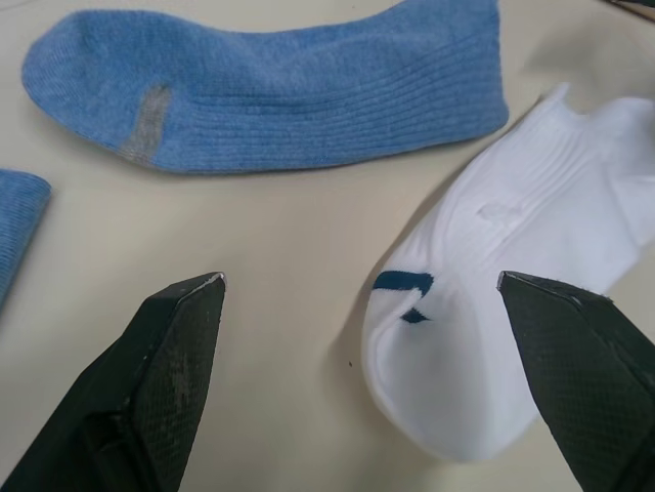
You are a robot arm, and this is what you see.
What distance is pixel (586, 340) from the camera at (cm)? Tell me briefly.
Measured from the camera, pixel (586, 340) is 6.8 cm away.
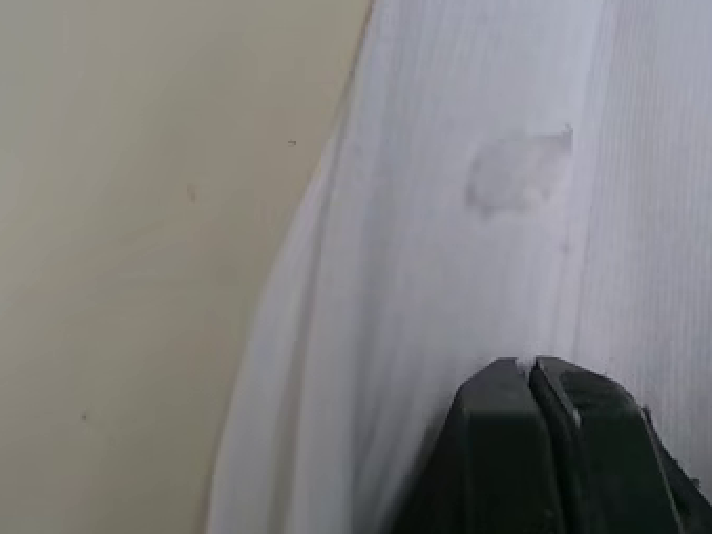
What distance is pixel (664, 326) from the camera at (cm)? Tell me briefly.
Measured from the camera, pixel (664, 326) is 9.5 cm away.
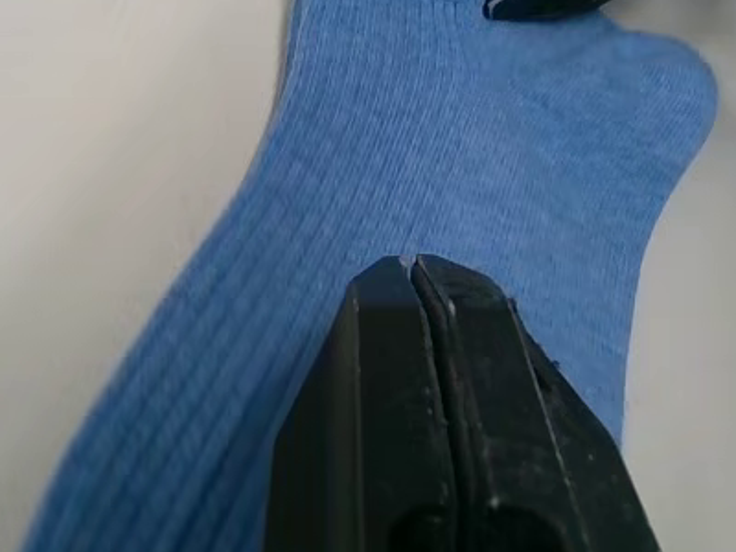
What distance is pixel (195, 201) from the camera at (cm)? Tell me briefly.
Measured from the camera, pixel (195, 201) is 12.7 cm away.
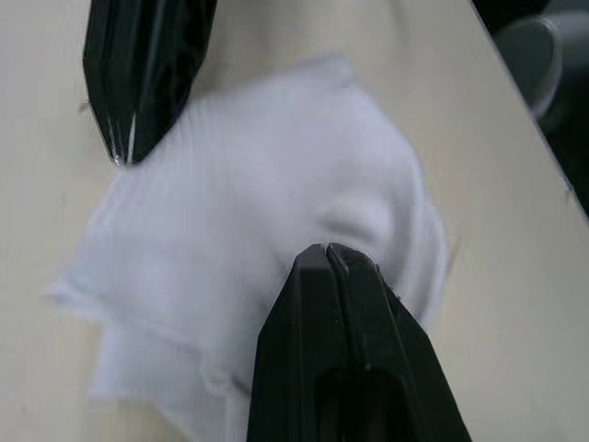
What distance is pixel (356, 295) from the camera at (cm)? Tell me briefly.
Measured from the camera, pixel (356, 295) is 6.6 cm away.
